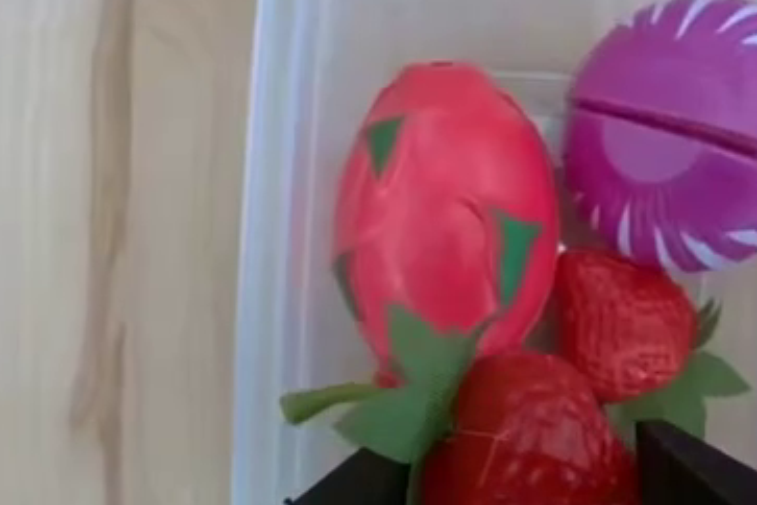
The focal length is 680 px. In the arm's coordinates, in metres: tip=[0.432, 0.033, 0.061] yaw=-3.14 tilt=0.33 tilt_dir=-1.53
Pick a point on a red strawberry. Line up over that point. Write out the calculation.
Red strawberry: pixel (530, 485)
Going straight down, the gripper lands at: (527, 448)
Error right in the picture ≈ -0.001 m
Error up in the picture ≈ -0.001 m
Picture right, in the arm's axes = (cos(yaw), sin(yaw)) = (cos(-3.14), sin(-3.14)) = (-1.000, -0.002)
Picture up, in the arm's axes = (-sin(yaw), cos(yaw)) = (0.002, -1.000)
Move = error right × picture right + error up × picture up = -0.001 × (-1.000, -0.002) + (-0.001) × (0.002, -1.000) = (0.001, 0.001) m
Target = tip + move = (0.432, 0.033) + (0.001, 0.001) = (0.433, 0.034) m
Length of the move = √(0.001² + 0.001²) = 0.001 m
Lined up before the move (within 0.02 m)? 0.001 < 0.02, so yes
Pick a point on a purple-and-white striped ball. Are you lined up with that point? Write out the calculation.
Purple-and-white striped ball: pixel (697, 128)
Going straight down, the gripper lands at: (527, 448)
Error right in the picture ≈ 0.033 m
Error up in the picture ≈ 0.057 m
Picture right, in the arm's axes = (cos(yaw), sin(yaw)) = (cos(-3.14), sin(-3.14)) = (-1.000, -0.002)
Picture up, in the arm's axes = (-sin(yaw), cos(yaw)) = (0.002, -1.000)
Move = error right × picture right + error up × picture up = 0.033 × (-1.000, -0.002) + 0.057 × (0.002, -1.000) = (-0.033, -0.057) m
Target = tip + move = (0.432, 0.033) + (-0.033, -0.057) = (0.399, -0.024) m
Length of the move = √((-0.033)² + (-0.057)²) = 0.066 m
Lined up (within 0.02 m)? 0.066 ≥ 0.02, so no
